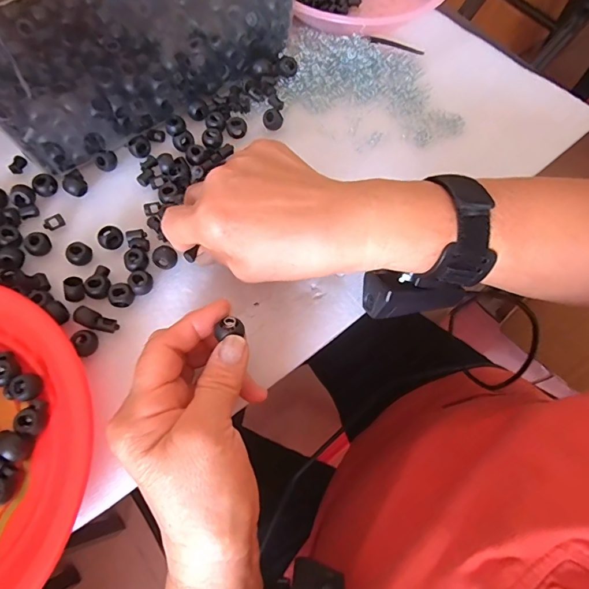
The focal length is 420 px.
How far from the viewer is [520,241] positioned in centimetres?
24.5

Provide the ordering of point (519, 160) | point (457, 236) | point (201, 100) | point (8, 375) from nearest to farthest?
point (457, 236), point (8, 375), point (201, 100), point (519, 160)

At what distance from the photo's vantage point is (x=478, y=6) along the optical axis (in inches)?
29.32

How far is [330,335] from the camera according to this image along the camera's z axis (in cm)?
30.2

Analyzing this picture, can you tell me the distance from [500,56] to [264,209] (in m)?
0.337

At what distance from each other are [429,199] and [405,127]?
168mm

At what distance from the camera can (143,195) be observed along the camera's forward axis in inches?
13.16

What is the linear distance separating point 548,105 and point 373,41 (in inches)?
7.01

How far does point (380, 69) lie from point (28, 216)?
331 millimetres

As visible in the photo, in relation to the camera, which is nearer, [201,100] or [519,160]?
[201,100]

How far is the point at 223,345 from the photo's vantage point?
24.0 centimetres

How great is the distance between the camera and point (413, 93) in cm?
38.7

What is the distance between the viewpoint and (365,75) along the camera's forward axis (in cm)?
38.9

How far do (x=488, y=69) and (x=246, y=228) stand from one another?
1.146 feet

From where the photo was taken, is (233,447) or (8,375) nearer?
(233,447)

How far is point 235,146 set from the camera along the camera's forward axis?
14.22 inches

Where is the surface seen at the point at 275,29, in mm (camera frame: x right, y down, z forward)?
(-17, -235, 370)

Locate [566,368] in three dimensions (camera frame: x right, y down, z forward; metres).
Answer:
(0.343, 0.093, 0.526)

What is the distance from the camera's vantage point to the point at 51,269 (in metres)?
0.310

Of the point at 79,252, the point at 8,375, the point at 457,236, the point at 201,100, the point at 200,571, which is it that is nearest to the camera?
the point at 200,571

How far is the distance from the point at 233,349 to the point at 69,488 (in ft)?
0.396

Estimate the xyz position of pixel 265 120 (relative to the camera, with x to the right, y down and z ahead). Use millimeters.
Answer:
(-25, -151, 363)
